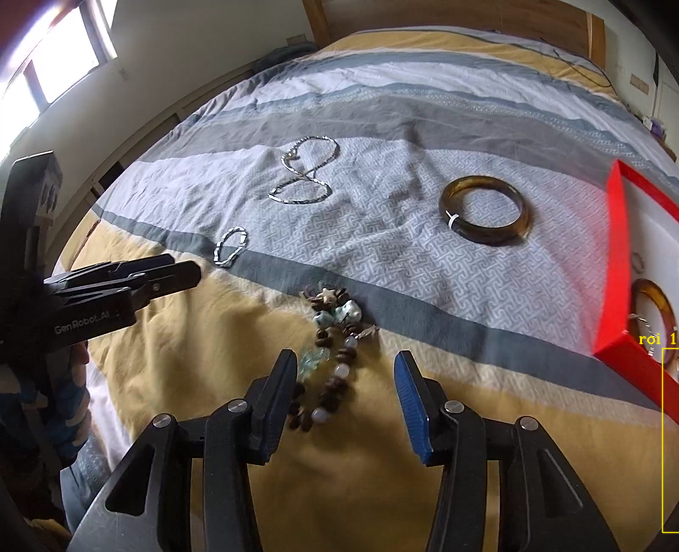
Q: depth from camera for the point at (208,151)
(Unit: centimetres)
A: Approximately 39.4 cm
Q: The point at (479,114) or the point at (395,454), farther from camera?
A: The point at (479,114)
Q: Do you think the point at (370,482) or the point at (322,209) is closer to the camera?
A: The point at (370,482)
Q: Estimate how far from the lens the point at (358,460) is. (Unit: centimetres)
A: Approximately 10.8 cm
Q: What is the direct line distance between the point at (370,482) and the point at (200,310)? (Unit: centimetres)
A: Approximately 16.4 cm
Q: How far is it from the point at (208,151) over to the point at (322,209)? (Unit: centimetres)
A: Approximately 35.8 cm
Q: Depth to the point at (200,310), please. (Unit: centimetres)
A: Approximately 17.9 cm
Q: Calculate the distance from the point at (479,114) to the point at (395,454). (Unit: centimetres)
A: Approximately 39.2 cm
